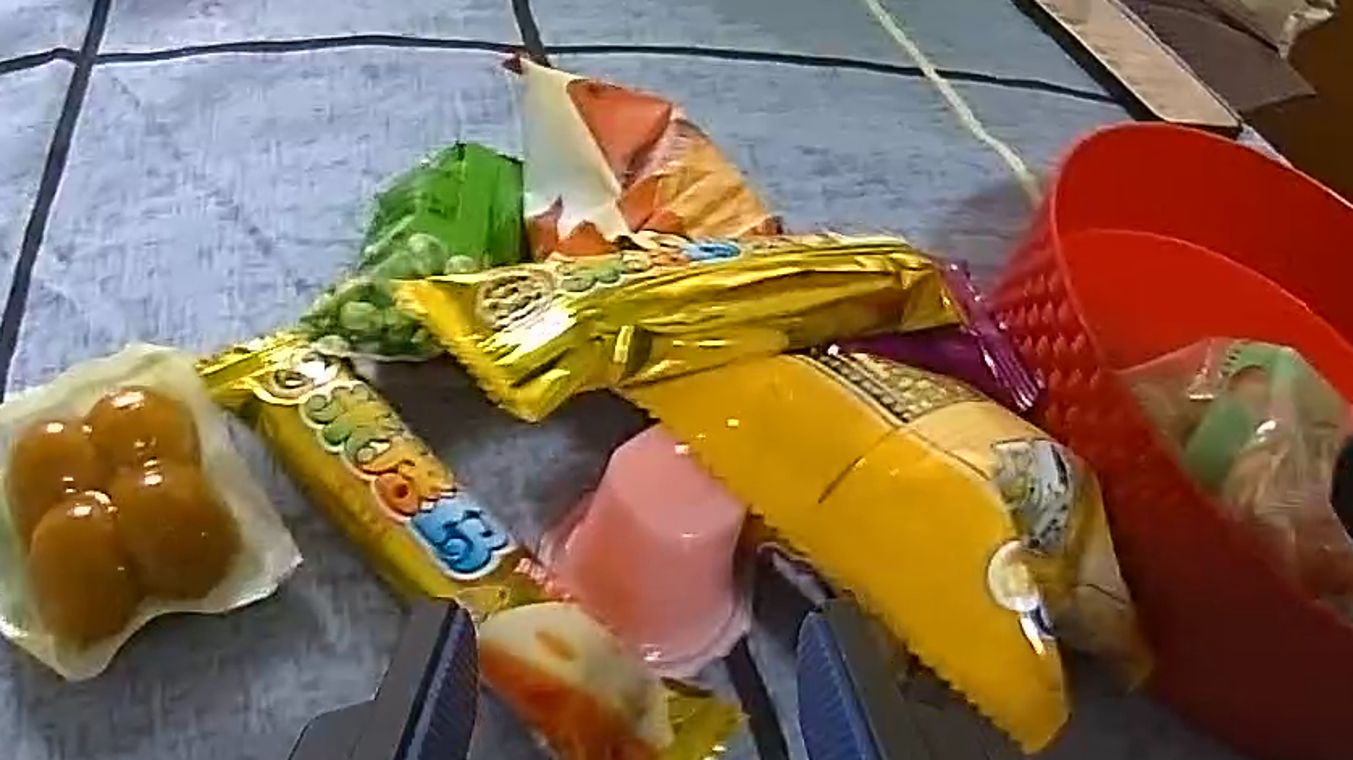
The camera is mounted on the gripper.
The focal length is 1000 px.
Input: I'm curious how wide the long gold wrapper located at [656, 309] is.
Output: ~26 mm
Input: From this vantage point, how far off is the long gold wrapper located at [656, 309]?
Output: ~173 mm
